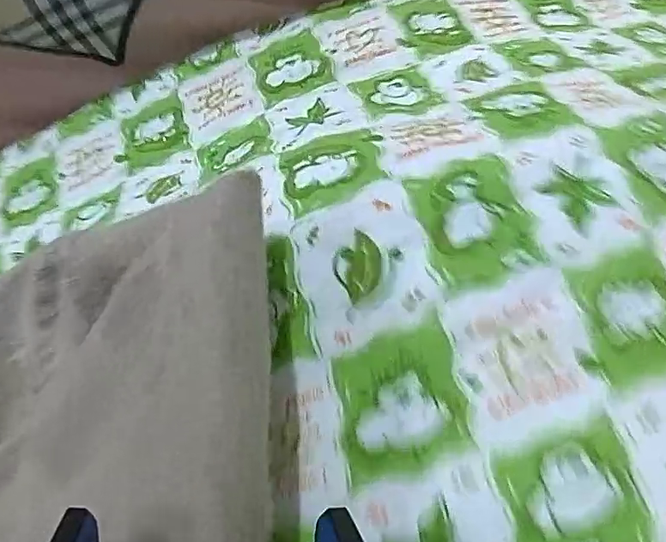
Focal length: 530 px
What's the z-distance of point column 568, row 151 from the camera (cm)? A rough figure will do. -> 18 centimetres
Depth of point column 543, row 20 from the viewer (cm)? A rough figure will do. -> 24 centimetres
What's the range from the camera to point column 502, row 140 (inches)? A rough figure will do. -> 8 inches
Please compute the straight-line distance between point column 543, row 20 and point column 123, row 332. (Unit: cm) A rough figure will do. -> 26 centimetres
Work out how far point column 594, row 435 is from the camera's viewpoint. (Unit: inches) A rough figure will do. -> 5 inches
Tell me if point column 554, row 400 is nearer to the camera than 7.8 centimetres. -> No
